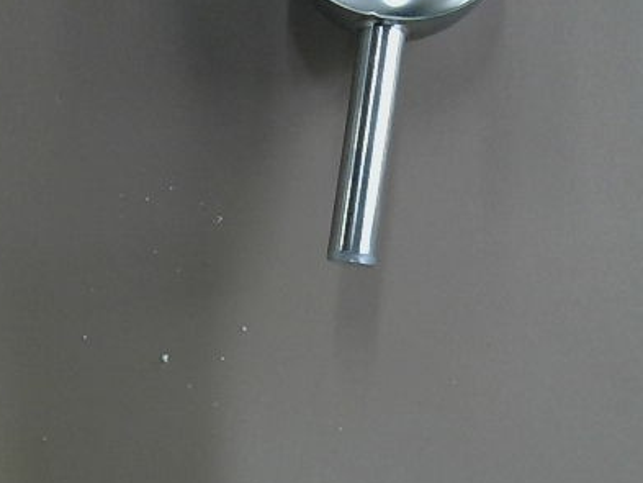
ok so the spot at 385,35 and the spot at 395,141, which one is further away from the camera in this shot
The spot at 395,141

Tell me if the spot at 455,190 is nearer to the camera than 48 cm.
Yes

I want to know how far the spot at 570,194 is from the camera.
About 34.0 cm

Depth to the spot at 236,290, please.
About 34.1 cm

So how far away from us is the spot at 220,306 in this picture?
About 34.1 cm

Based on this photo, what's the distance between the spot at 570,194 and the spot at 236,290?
About 15.7 cm

